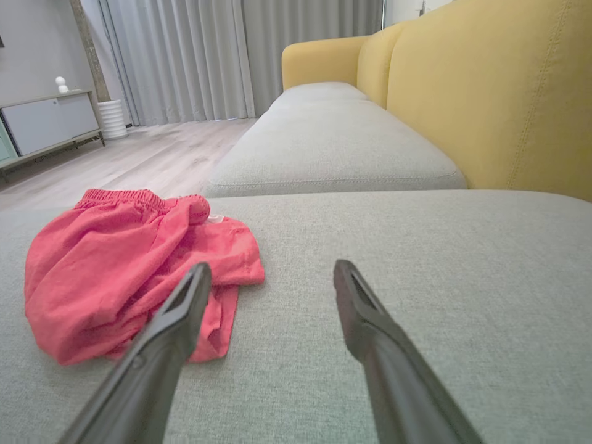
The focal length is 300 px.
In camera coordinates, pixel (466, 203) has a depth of 399 millimetres.
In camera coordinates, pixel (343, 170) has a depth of 634 millimetres.
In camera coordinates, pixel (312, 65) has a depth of 2629 millimetres.
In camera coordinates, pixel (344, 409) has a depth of 165 millimetres.
